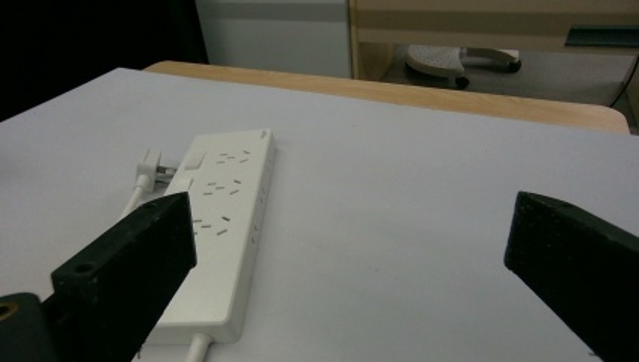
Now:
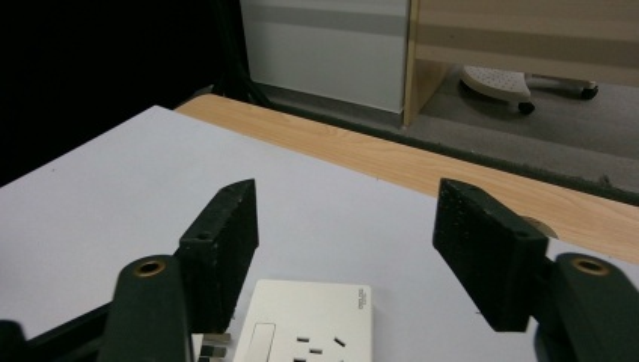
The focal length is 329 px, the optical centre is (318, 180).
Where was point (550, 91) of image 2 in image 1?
[483, 67]
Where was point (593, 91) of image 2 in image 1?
[517, 64]
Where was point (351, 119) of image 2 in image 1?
hidden
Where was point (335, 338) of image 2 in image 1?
[243, 150]
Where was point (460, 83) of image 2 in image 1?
[405, 66]
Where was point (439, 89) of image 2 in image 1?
[387, 73]
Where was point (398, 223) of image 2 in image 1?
[301, 110]
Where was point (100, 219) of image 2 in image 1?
[79, 133]
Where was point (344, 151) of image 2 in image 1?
[272, 83]
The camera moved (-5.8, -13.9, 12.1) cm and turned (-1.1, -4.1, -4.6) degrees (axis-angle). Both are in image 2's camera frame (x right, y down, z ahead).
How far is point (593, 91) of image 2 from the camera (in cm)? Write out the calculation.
In image 1: (517, 64)
Lens distortion: small
Without the rotation = (517, 64) rotated by (1.1, 4.1, 4.6) degrees = (562, 69)
Shift in x = 562 − 593 = -31 px
Pixels from centre = 562 − 318 = 244 px
Depth = (focal length × move right − pixels from centre × move ahead) ÷ shift = (329 × (-5.8) − 244 × 12.1) ÷ (-31) = (-1908.2 − 2952.4) ÷ (-31) = -4860.6 ÷ (-31) = 156.8 cm
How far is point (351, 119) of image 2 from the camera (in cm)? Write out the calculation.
In image 1: hidden, so can't triangulate
Estimated depth ≈ 156.7 cm
